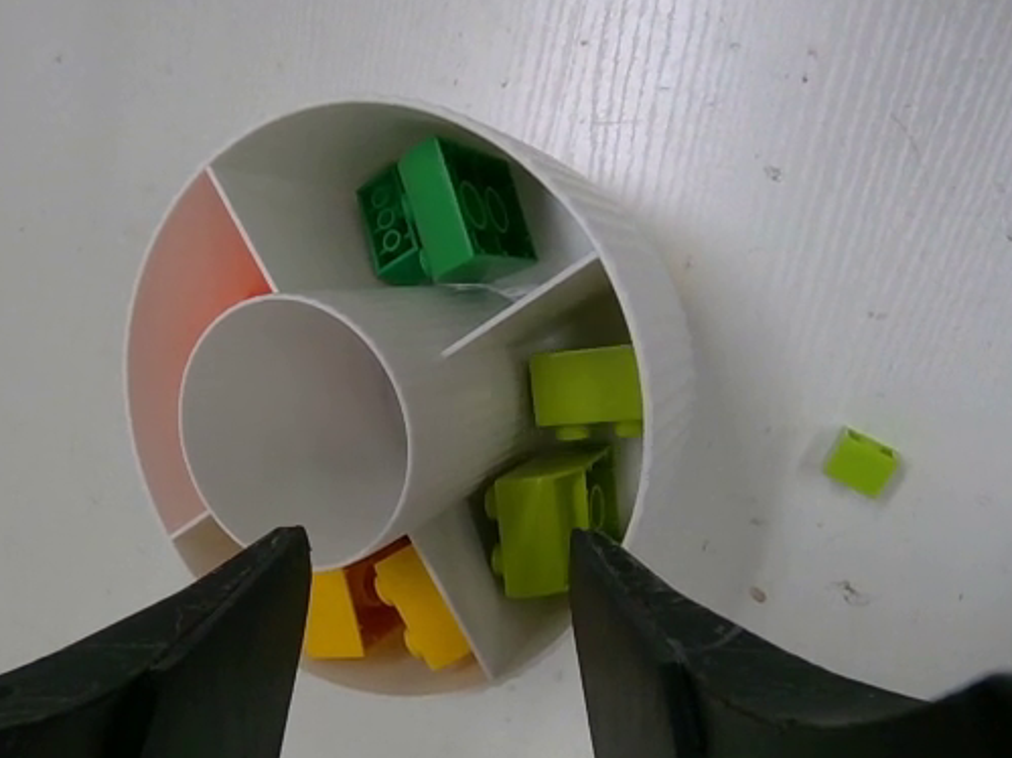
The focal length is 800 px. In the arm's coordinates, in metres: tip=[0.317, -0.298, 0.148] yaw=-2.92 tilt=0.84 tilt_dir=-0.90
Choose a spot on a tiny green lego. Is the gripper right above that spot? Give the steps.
Tiny green lego: at (860, 465)
Spot straight below the gripper: (541, 487)
Gap right in the image ≈ 0.073 m
Gap up in the image ≈ 0.001 m
Image right, in the arm's axes = (cos(yaw), sin(yaw)) = (cos(-2.92), sin(-2.92)) = (-0.976, -0.220)
Image up, in the arm's axes = (-sin(yaw), cos(yaw)) = (0.220, -0.976)
Move = gap right × image right + gap up × image up = 0.073 × (-0.976, -0.220) + 0.001 × (0.220, -0.976) = (-0.071, -0.017) m
Goal = tip + move = (0.317, -0.298) + (-0.071, -0.017) = (0.246, -0.315) m
Distance to move = √((-0.071)² + (-0.017)²) = 0.073 m
Lined up (within 0.02 m)? 0.073 ≥ 0.02, so no
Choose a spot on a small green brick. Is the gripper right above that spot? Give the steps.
Small green brick: at (398, 258)
Spot straight below the gripper: (541, 487)
Gap right in the image ≈ -0.051 m
Gap up in the image ≈ 0.061 m
Image right, in the arm's axes = (cos(yaw), sin(yaw)) = (cos(-2.92), sin(-2.92)) = (-0.976, -0.220)
Image up, in the arm's axes = (-sin(yaw), cos(yaw)) = (0.220, -0.976)
Move = gap right × image right + gap up × image up = -0.051 × (-0.976, -0.220) + 0.061 × (0.220, -0.976) = (0.063, -0.048) m
Goal = tip + move = (0.317, -0.298) + (0.063, -0.048) = (0.380, -0.346) m
Distance to move = √(0.063² + (-0.048)²) = 0.079 m
Lined up (within 0.02 m)? 0.079 ≥ 0.02, so no
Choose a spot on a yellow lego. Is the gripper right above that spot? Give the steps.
Yellow lego: at (432, 637)
Spot straight below the gripper: (541, 487)
Gap right in the image ≈ -0.024 m
Gap up in the image ≈ -0.038 m
Image right, in the arm's axes = (cos(yaw), sin(yaw)) = (cos(-2.92), sin(-2.92)) = (-0.976, -0.220)
Image up, in the arm's axes = (-sin(yaw), cos(yaw)) = (0.220, -0.976)
Move = gap right × image right + gap up × image up = -0.024 × (-0.976, -0.220) + (-0.038) × (0.220, -0.976) = (0.015, 0.042) m
Goal = tip + move = (0.317, -0.298) + (0.015, 0.042) = (0.332, -0.256) m
Distance to move = √(0.015² + 0.042²) = 0.045 m
Lined up (within 0.02 m)? 0.045 ≥ 0.02, so no
